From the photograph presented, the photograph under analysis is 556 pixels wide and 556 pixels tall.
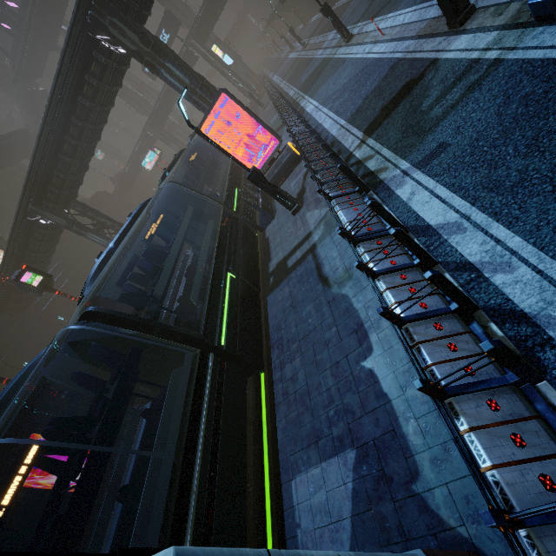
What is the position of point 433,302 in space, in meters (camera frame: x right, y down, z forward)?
(2.51, 0.40, 4.50)

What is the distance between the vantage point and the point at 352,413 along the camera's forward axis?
5.21 meters

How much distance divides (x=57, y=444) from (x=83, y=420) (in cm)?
74

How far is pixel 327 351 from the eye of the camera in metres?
6.48

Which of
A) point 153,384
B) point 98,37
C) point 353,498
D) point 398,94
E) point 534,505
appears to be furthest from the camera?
point 98,37

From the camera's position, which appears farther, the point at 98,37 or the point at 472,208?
the point at 98,37

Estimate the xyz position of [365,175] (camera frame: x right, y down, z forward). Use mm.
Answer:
(2753, -3246, 8766)

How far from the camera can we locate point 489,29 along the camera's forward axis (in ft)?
24.0

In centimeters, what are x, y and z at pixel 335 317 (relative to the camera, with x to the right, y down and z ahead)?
(141, 96, 679)

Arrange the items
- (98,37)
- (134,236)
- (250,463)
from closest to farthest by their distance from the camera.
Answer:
(250,463), (98,37), (134,236)

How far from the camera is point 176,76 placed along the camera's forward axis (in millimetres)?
18562

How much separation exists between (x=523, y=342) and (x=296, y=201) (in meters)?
9.09

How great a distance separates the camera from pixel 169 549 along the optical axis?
150 cm

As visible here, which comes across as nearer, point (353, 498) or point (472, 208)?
point (353, 498)

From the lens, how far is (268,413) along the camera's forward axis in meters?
8.50

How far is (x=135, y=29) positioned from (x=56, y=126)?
24.5 ft

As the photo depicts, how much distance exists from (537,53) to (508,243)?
4.56 metres

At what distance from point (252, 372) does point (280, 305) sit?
228 centimetres

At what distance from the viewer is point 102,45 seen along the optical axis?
49.6 ft

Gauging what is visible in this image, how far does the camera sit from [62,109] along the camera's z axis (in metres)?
16.5

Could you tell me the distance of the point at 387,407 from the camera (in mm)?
4719

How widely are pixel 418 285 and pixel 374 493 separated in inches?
133

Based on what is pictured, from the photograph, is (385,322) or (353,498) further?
(385,322)
